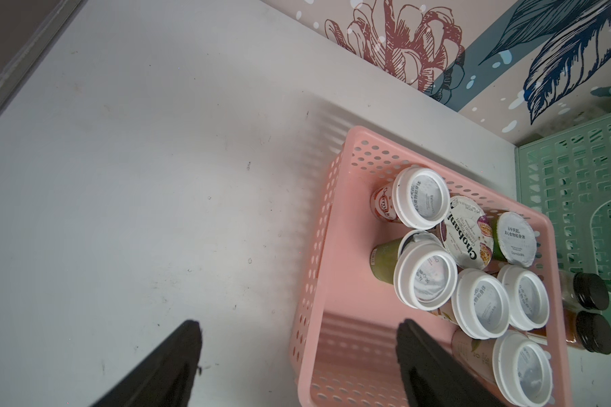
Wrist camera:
What lateral correction lines the TCP up with the wider Chobani lid located at (466, 232)? Use centimeters. Answer: right by 22.5
What lateral correction lines the TCP up with the pink basket located at (347, 282)? Use centimeters. Answer: right by 6.2
How much further along its pointing direction must the tool tip go to reach the level of the pink basket located at (347, 282)? Use centimeters. Digits only. Answer: 15.6
